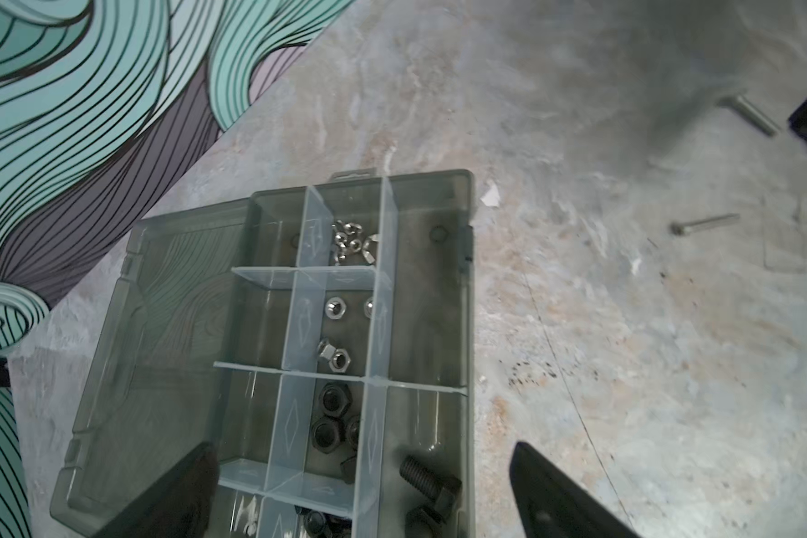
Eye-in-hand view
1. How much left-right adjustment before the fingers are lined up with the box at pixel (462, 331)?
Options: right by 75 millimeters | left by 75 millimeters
right by 75 millimeters
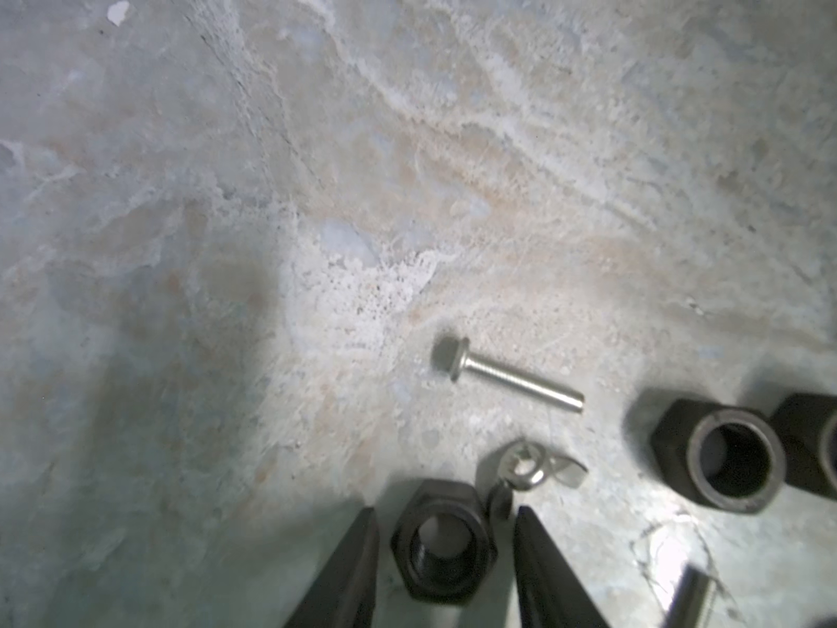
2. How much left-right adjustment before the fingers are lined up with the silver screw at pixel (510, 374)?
right by 19 millimeters
